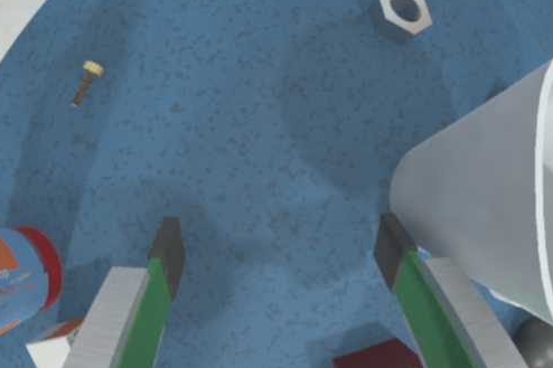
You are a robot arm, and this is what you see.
Question: On the wrist camera, does the arm need to shift up or down to be pointed dead at the ball near (540, 345)?
[A] down
[B] up
Answer: [A] down

Question: Operator question: is the ball near (540, 345) to the gripper's left in this view?
[A] No
[B] Yes
Answer: [A] No

Question: How far does the hand need to go straight ahead to be even with the bolt near (87, 81)?
[A] 0.06 meters
[B] 0.02 meters
[C] 0.04 meters
Answer: [C] 0.04 meters

Question: Need the vertical delta between the gripper's pointing axis and the cup near (499, 192) in tool coordinates.
[A] 0.05 meters up
[B] 0.05 meters down
Answer: [A] 0.05 meters up

